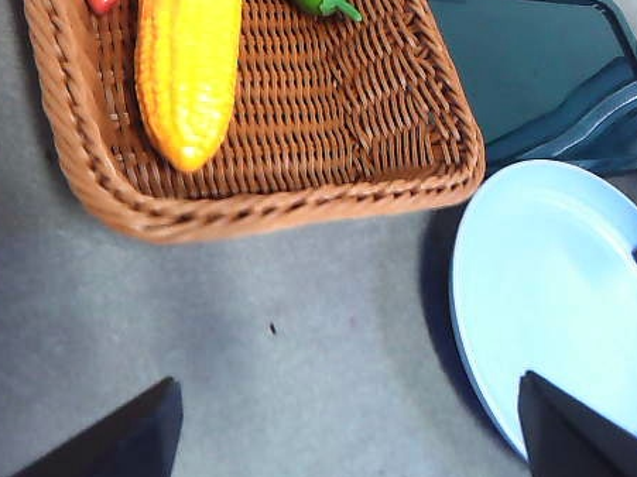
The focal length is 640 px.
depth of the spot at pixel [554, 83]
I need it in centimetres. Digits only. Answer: 47.2
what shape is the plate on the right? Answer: round
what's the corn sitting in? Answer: a brown wicker basket
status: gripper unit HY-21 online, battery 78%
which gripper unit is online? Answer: HY-21
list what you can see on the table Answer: A wicker basket holding corn, a green item with a stem and something red, plus a light blue plate and a dark teal object.
